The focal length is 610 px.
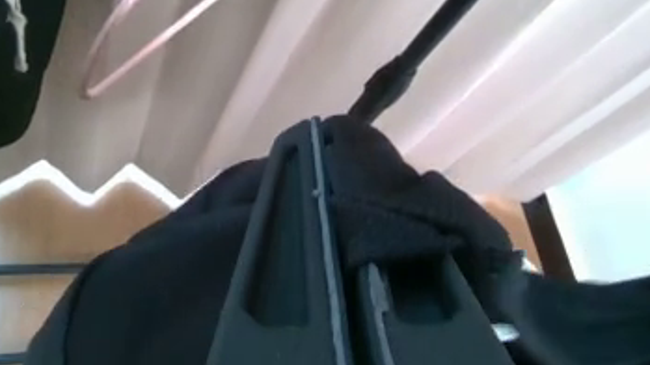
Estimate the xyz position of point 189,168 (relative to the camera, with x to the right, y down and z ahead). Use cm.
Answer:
(-26.7, -2.7, 117.5)

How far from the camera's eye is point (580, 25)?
997 mm

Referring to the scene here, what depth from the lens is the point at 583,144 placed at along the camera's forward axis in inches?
57.92

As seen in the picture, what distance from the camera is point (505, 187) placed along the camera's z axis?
1.648m

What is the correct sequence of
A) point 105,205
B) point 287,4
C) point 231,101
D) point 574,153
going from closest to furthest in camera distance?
point 287,4 → point 231,101 → point 105,205 → point 574,153

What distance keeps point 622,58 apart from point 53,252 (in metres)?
1.140

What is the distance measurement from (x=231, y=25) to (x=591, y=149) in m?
1.017

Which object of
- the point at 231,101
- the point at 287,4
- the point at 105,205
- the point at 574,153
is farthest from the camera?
the point at 574,153

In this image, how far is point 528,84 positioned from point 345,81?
36.4cm

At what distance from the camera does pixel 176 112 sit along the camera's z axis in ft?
3.465

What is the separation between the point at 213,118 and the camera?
103.5cm

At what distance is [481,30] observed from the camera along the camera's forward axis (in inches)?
38.34

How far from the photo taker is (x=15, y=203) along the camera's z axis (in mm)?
1176

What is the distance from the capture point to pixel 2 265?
1.115 m

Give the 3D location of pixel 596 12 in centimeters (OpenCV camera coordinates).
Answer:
(42.4, -26.8, 97.3)

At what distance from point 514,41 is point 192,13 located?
50.5cm

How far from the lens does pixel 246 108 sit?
1.058 m

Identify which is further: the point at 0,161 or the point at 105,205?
the point at 105,205

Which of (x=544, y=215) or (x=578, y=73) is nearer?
(x=578, y=73)

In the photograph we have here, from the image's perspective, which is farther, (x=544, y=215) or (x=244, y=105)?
(x=544, y=215)

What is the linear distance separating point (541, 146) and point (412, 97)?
0.477 metres

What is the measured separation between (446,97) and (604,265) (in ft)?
2.409

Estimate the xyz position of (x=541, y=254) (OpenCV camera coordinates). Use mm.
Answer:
(589, 197, 1712)
